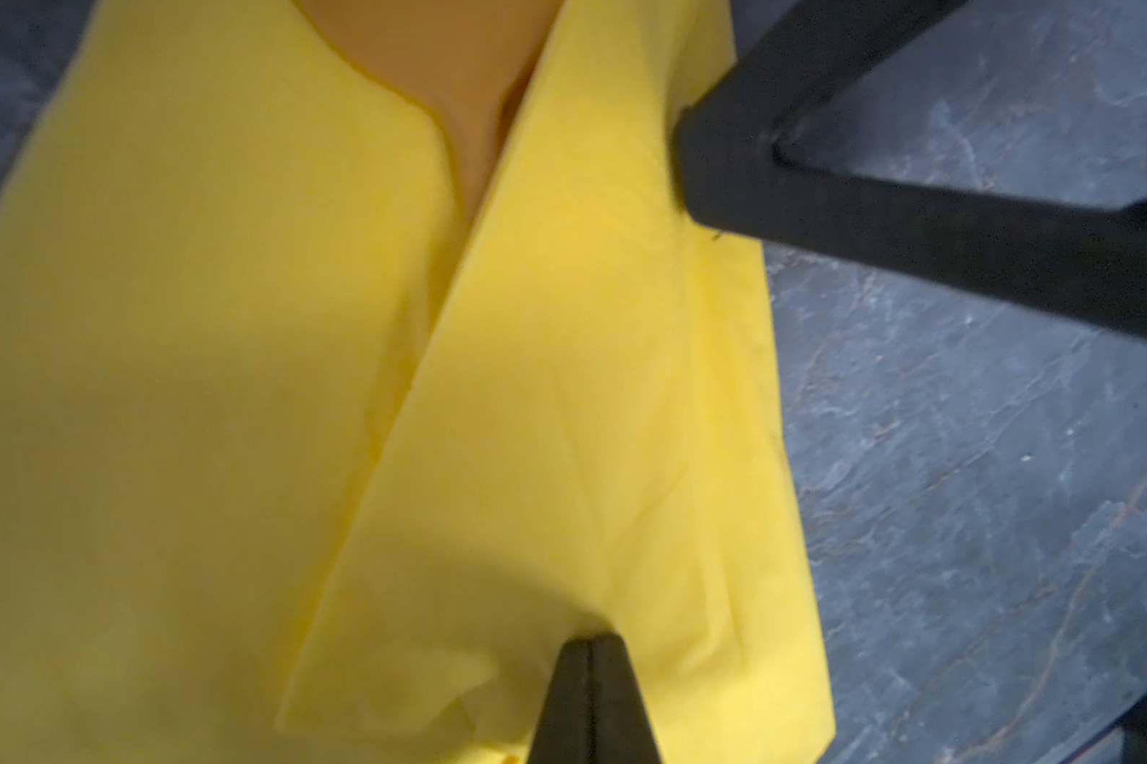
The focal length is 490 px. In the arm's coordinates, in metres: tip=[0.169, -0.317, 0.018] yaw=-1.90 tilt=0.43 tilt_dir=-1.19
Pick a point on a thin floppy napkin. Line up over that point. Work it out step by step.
Thin floppy napkin: at (305, 443)
Going straight down, the gripper lands at: (565, 648)
Gap right in the picture ≈ -0.043 m
Gap up in the picture ≈ 0.046 m
Picture right, in the arm's axes = (cos(yaw), sin(yaw)) = (cos(-1.90), sin(-1.90)) = (-0.323, -0.946)
Picture up, in the arm's axes = (-sin(yaw), cos(yaw)) = (0.946, -0.323)
Move = gap right * picture right + gap up * picture up = -0.043 * (-0.323, -0.946) + 0.046 * (0.946, -0.323) = (0.057, 0.026) m
Goal = tip + move = (0.169, -0.317) + (0.057, 0.026) = (0.226, -0.291) m
Length of the move = sqrt(0.057^2 + 0.026^2) = 0.063 m
Lined up already (within 0.02 m)? 0.063 >= 0.02, so no
